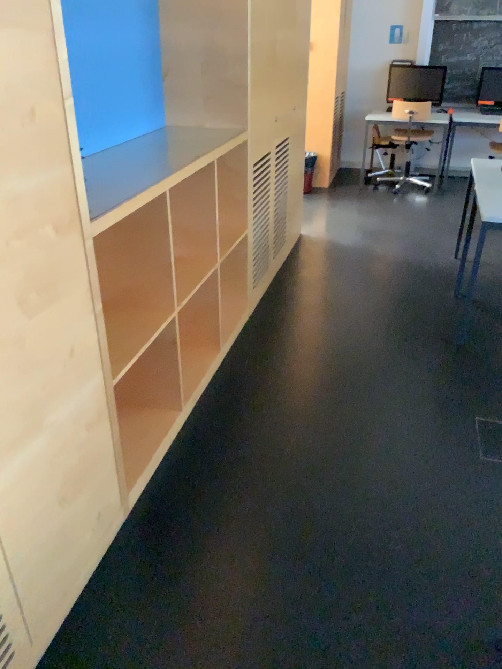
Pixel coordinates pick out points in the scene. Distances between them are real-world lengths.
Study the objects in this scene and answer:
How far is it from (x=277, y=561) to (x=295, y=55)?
3246mm

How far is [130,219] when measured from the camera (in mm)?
2064

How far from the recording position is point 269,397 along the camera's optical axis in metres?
2.64

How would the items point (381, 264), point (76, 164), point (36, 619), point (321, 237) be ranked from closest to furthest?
point (76, 164) → point (36, 619) → point (381, 264) → point (321, 237)

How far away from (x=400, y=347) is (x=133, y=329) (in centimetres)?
159

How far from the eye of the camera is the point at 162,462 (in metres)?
2.22

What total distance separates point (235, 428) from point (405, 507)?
2.55 feet

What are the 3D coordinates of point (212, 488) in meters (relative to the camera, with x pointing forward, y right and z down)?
(2.11, -0.14, 0.61)

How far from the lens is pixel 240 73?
2.82 metres

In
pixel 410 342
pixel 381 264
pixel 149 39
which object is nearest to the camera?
pixel 149 39

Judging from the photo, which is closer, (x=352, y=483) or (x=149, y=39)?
(x=352, y=483)

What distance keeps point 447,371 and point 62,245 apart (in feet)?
6.91

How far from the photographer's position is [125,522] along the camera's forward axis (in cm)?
195

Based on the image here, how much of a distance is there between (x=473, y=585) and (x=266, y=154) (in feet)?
8.44

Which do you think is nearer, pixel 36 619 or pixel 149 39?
pixel 36 619

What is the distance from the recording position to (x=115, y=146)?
2455mm

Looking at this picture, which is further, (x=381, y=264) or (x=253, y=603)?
(x=381, y=264)

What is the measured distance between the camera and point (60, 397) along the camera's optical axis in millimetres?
1477

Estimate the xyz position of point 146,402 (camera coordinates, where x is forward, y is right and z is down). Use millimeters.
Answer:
(2430, -450, 328)

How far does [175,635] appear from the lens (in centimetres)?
160

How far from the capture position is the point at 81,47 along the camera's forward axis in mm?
2092

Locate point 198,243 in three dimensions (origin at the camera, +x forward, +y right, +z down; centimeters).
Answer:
(271, -25, -41)

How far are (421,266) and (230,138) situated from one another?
1876 millimetres
